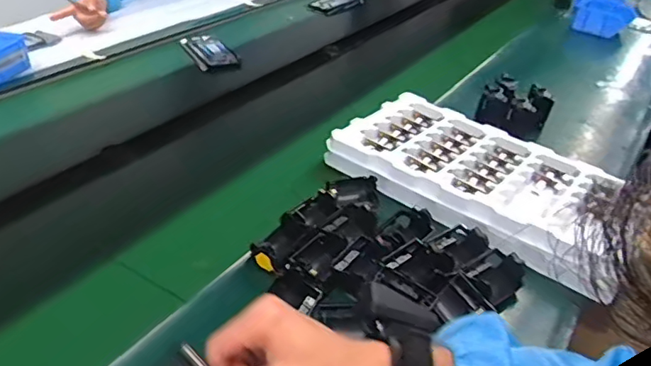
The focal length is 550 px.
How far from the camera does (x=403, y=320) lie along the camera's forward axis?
44.6cm

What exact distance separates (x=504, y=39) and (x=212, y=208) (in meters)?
0.984

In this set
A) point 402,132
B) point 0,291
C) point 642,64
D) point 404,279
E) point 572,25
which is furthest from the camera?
point 572,25

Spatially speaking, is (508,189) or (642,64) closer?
(508,189)

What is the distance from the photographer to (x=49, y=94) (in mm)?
1085

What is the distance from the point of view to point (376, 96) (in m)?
1.420

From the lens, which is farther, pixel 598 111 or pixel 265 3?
pixel 265 3

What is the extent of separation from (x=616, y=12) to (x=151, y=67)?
1.126 m

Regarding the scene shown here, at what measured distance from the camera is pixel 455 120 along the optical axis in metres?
0.909

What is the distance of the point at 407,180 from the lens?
0.761m

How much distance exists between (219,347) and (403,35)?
1337 millimetres

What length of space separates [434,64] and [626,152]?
0.667 m

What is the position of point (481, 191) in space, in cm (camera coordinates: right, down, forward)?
(20.9, 1.2, 74.1)

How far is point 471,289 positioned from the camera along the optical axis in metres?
0.619

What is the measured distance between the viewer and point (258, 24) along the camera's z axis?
4.990ft

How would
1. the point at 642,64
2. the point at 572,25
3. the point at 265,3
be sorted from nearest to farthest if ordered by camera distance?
the point at 642,64 < the point at 572,25 < the point at 265,3

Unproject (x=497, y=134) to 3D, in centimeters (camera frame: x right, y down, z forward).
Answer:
(27.4, -7.7, 87.7)

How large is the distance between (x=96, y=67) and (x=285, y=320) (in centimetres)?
94.6

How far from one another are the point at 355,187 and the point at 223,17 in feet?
2.998

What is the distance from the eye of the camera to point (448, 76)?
4.797 ft

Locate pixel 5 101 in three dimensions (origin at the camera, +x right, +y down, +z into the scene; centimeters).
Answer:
(-60.2, -15.3, 103.5)

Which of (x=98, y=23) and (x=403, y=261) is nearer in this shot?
(x=403, y=261)

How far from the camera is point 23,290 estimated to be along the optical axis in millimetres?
751
